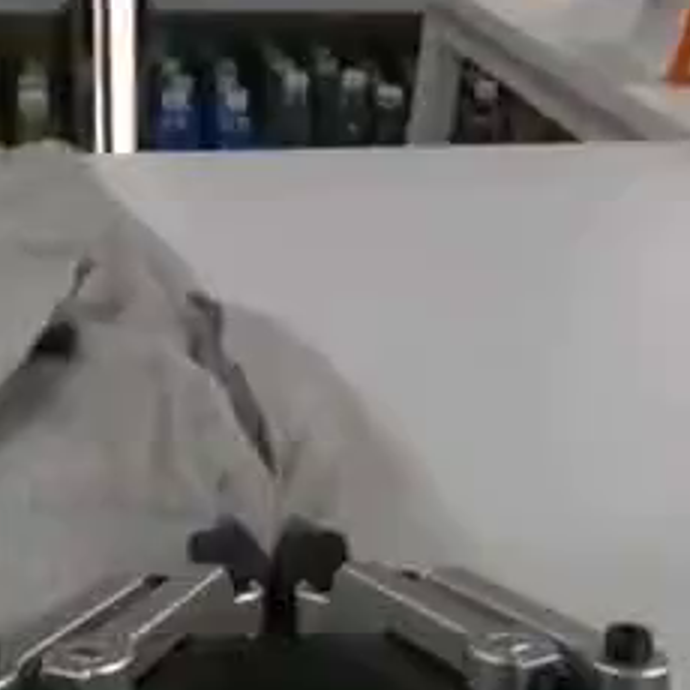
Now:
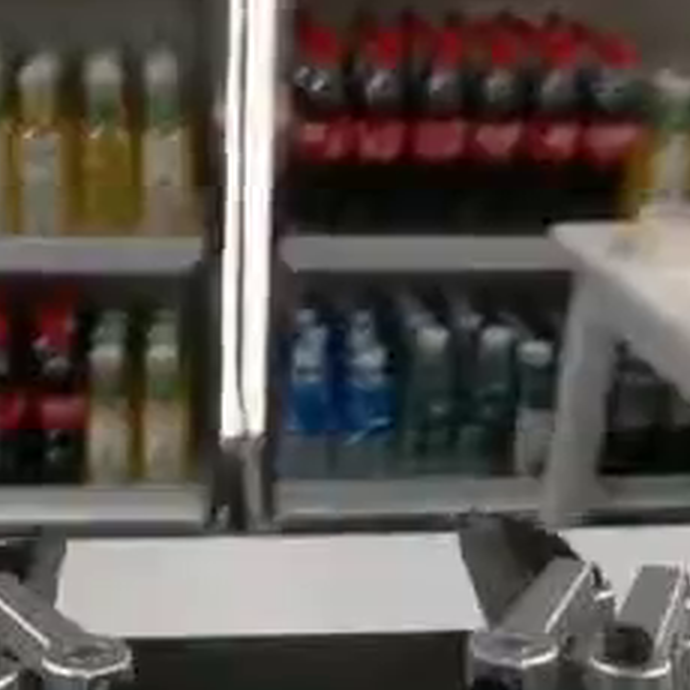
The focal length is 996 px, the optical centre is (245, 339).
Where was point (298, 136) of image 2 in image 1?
out of view
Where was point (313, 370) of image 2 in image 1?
[181, 114]
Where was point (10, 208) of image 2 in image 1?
out of view
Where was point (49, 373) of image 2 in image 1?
out of view
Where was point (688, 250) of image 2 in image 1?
out of view
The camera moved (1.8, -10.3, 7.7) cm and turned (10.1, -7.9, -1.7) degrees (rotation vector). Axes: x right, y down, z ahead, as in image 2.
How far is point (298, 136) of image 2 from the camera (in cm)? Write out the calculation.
Same point in image 1: out of view, so can't triangulate
Estimated depth ≈ 117.3 cm
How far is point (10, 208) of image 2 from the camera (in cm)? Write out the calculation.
Same point in image 1: out of view, so can't triangulate
Estimated depth ≈ 118.1 cm
